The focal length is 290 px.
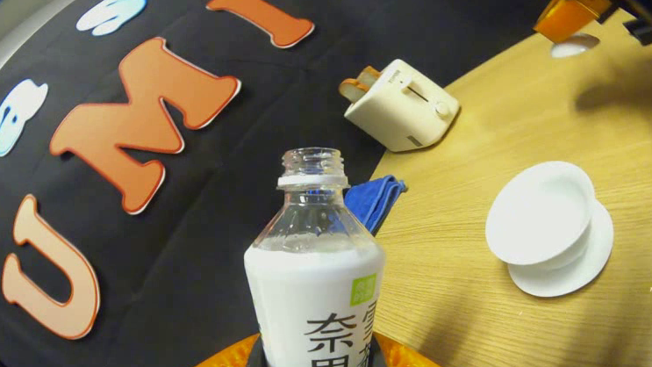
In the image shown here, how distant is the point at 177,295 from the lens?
468 mm

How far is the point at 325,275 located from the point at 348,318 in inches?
0.90

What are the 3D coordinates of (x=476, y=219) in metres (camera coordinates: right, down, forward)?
(0.165, 0.040, 0.274)

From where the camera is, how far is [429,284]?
0.27m

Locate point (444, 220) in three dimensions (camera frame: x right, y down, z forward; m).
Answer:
(0.148, 0.048, 0.325)

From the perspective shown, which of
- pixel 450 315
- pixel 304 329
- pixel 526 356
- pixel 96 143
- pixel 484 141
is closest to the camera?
pixel 304 329

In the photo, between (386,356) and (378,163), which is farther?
(378,163)

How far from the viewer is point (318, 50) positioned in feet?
1.93

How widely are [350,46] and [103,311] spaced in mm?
882

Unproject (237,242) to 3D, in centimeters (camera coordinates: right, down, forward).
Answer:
(-17.9, 13.2, 53.2)

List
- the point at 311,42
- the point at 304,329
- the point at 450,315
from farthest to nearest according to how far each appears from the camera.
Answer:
the point at 311,42, the point at 450,315, the point at 304,329

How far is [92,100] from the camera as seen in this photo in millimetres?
441

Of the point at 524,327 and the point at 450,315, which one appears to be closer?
the point at 524,327

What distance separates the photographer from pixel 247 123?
551 millimetres

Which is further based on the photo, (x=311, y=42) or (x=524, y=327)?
(x=311, y=42)

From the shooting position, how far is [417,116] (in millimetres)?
457

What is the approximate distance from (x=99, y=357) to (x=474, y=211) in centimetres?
78.4

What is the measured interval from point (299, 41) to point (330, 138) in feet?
0.91

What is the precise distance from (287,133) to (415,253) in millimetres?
381

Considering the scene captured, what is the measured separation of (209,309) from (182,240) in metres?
0.17

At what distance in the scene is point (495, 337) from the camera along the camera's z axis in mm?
153

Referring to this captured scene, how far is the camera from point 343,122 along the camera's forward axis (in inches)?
24.21

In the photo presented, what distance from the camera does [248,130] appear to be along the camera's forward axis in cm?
55.2
